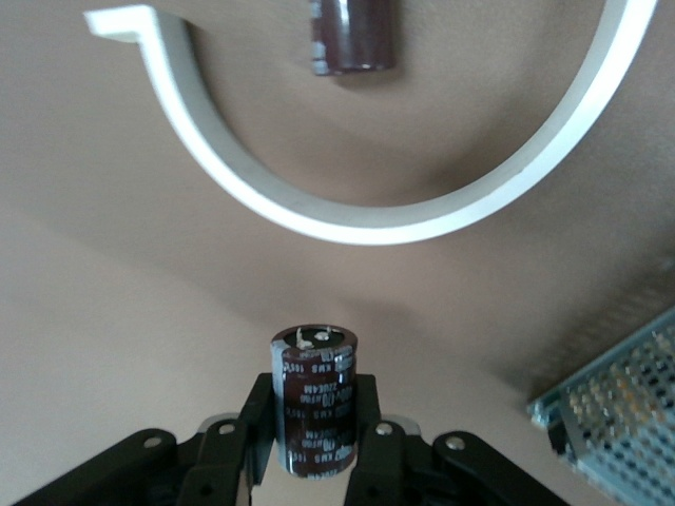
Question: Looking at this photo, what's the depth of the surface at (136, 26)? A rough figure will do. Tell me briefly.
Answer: About 142 mm.

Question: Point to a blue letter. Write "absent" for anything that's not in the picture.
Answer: absent

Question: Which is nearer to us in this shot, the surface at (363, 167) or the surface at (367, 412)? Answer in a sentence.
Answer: The nearer one is the surface at (367, 412).

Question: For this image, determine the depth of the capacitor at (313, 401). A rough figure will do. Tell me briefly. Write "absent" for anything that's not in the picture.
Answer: About 132 mm.

